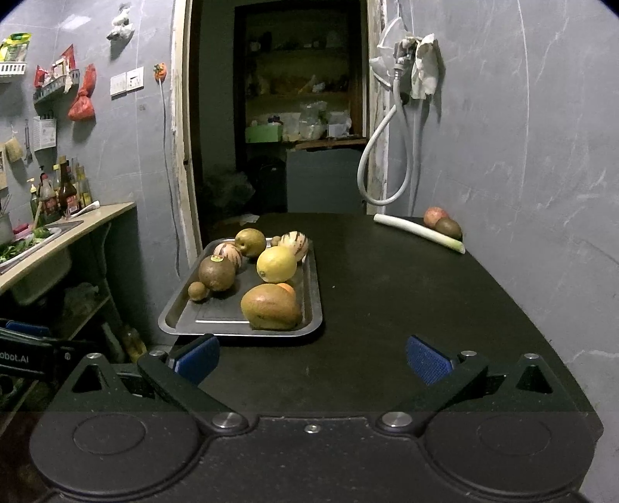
Question: How far back from the surface at (313, 277) is the surface at (146, 236) along the optical axis?
Answer: Behind the surface at (313, 277), at a greater camera distance, sits the surface at (146, 236), by 0.652 m.

Question: Now find how far the surface at (161, 283) is from the surface at (148, 313).
Answer: The distance separating the surface at (148, 313) and the surface at (161, 283) is roughly 0.214 m.

Question: What's the z-distance of the surface at (119, 273) from the camera?
Answer: The camera is separated from the surface at (119, 273) by 1.150 m.

Question: Find the distance between the surface at (158, 293) and the surface at (146, 236).
Answer: Between the surface at (158, 293) and the surface at (146, 236), the distance is 0.277 m.

Question: Give me the range from the camera to the surface at (158, 293).
Answer: In camera coordinates, the surface at (158, 293) has a depth of 1.198 m.

Question: Which is at less depth: the surface at (148, 313) or the surface at (78, 212)?
Answer: Between the surface at (148, 313) and the surface at (78, 212), the one more in the foreground is the surface at (78, 212).

Question: How much distance separates the camera from the surface at (161, 283)?
Answer: In this image, the depth of the surface at (161, 283) is roughly 1.175 m.

